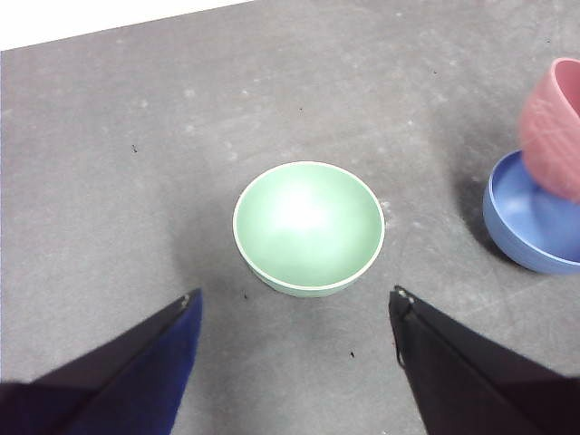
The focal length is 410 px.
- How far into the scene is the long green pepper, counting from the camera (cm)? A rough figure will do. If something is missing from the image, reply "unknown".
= unknown
